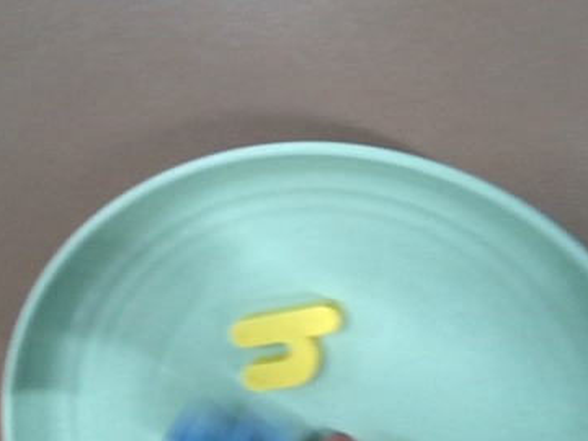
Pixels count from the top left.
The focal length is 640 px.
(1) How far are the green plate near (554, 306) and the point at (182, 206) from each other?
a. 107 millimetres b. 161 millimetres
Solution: a
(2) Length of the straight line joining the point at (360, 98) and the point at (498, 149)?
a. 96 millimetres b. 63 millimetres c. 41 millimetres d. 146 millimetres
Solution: c
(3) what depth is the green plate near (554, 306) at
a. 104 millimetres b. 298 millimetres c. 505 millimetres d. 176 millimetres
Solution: d
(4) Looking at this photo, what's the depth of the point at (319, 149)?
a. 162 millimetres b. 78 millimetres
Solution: a
